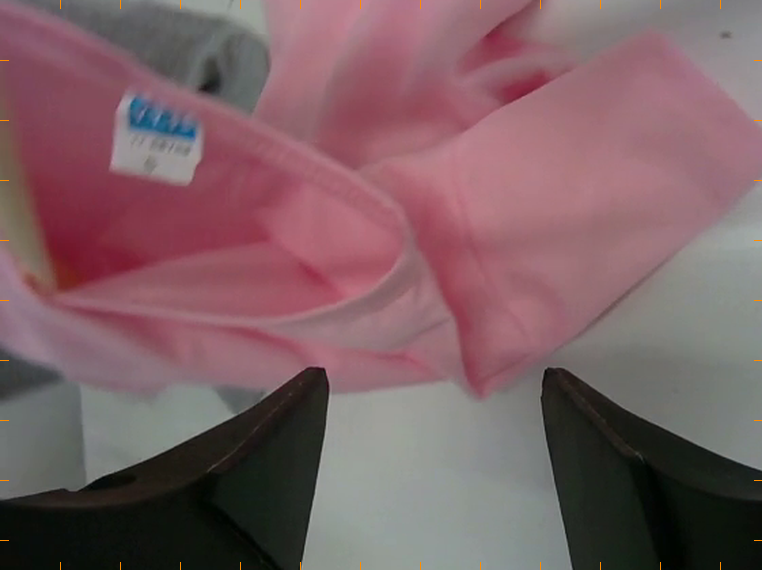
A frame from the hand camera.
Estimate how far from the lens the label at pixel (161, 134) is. Depth: 17.5 cm.
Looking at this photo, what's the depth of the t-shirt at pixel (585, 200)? I'd say 23.0 cm.
